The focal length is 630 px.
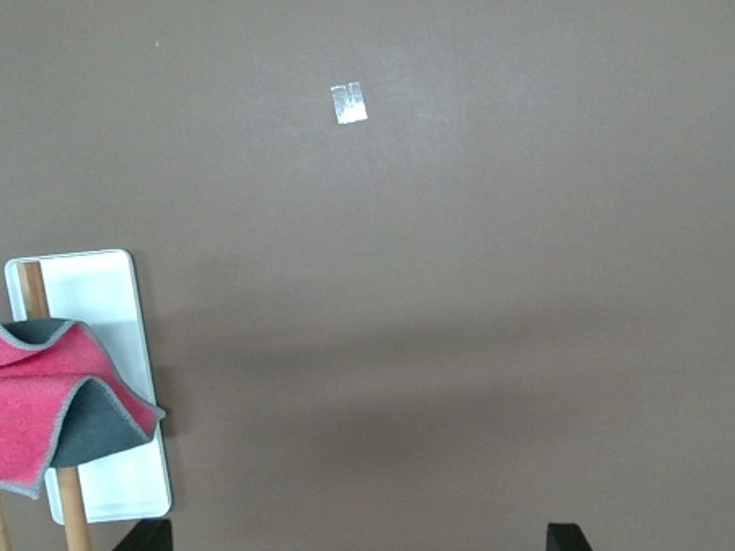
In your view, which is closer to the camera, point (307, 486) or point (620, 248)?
point (620, 248)

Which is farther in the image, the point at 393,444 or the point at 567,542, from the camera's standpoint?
the point at 393,444

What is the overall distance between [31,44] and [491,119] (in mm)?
379

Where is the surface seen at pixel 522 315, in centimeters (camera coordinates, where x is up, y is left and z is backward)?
(-3.4, -13.3, -53.6)

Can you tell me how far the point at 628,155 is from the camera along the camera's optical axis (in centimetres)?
51.4

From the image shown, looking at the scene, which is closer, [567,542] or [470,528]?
[567,542]

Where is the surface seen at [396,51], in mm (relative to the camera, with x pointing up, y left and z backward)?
(181, -24, -515)

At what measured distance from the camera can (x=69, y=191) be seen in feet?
1.785

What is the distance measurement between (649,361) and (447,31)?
32.7 centimetres

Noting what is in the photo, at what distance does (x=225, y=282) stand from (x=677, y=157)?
39.3cm

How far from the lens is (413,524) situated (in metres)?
0.565

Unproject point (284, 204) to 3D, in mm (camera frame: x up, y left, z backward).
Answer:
(59, 69, -536)

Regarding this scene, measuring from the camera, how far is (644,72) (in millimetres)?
506

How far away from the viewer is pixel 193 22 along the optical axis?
521 millimetres

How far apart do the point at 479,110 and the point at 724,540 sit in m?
0.447

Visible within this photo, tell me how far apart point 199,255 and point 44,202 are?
136 mm

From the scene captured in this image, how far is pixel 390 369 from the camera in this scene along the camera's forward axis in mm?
548

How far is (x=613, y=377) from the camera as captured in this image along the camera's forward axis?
538 mm

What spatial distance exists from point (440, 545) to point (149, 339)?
0.320 m

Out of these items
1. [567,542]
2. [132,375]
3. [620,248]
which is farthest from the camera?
[132,375]

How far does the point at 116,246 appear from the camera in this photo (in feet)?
1.798

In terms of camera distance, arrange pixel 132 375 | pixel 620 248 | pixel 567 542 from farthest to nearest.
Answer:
pixel 132 375
pixel 620 248
pixel 567 542

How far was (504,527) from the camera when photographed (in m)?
0.561
